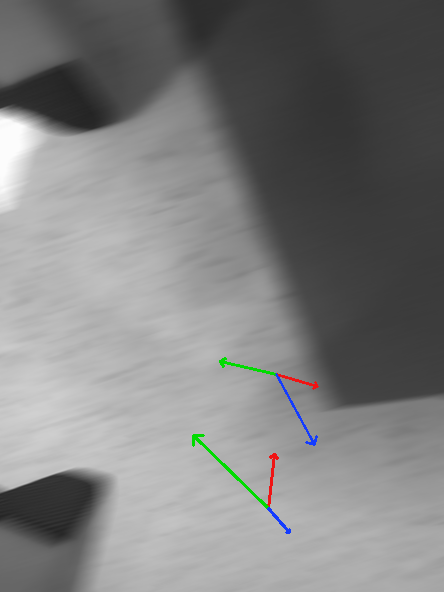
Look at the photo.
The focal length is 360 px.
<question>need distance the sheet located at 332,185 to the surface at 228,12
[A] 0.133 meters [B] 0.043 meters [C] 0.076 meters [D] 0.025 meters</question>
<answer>[B] 0.043 meters</answer>
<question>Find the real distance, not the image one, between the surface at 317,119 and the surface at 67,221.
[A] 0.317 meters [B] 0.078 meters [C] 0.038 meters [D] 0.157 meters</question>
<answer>[B] 0.078 meters</answer>
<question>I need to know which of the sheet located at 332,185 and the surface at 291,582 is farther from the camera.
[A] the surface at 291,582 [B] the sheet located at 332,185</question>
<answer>[A] the surface at 291,582</answer>
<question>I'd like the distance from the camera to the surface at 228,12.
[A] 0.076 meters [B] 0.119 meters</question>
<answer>[A] 0.076 meters</answer>
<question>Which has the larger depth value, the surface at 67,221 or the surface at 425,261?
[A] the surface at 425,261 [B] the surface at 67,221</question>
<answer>[B] the surface at 67,221</answer>
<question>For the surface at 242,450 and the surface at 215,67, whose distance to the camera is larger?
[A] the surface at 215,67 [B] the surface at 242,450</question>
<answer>[B] the surface at 242,450</answer>
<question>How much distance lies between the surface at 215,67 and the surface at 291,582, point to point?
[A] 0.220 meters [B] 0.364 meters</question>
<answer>[A] 0.220 meters</answer>
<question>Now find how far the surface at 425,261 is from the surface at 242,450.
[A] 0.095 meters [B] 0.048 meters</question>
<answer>[A] 0.095 meters</answer>
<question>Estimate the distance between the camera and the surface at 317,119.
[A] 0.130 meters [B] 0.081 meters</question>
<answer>[B] 0.081 meters</answer>
